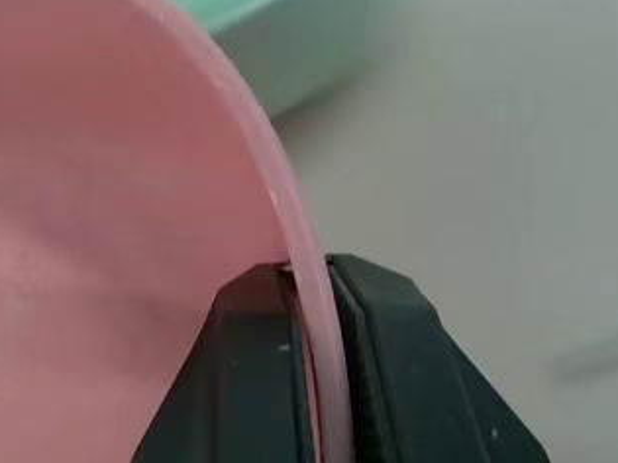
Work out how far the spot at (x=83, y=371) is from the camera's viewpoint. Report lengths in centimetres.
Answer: 13 centimetres
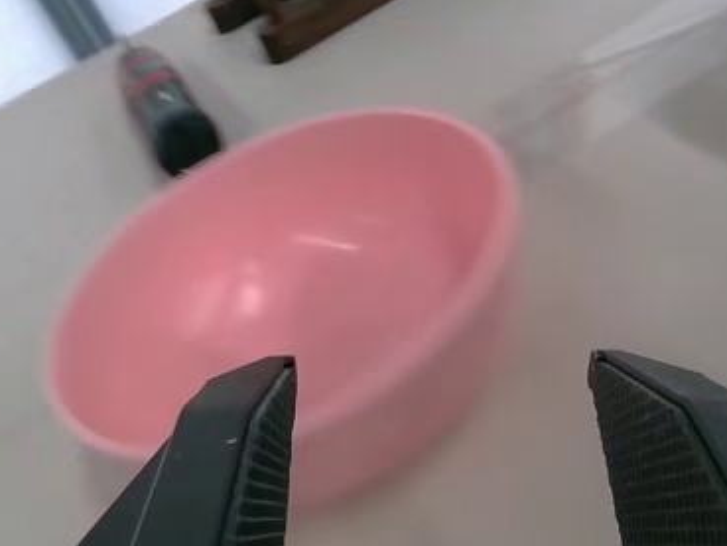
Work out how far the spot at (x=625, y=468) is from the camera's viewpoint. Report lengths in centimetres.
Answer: 9 centimetres
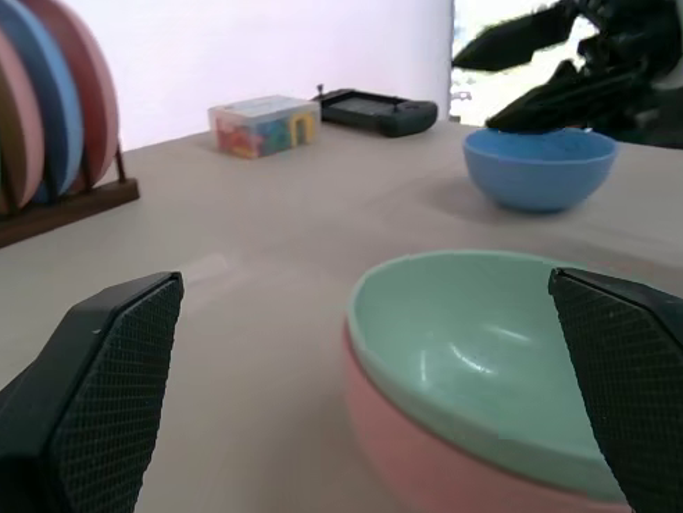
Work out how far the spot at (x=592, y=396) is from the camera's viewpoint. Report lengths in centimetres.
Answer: 9 centimetres
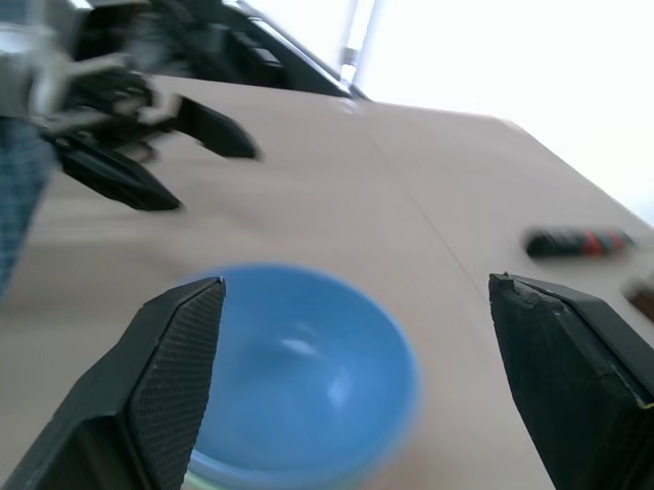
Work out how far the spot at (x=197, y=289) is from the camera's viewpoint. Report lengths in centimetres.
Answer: 9 centimetres
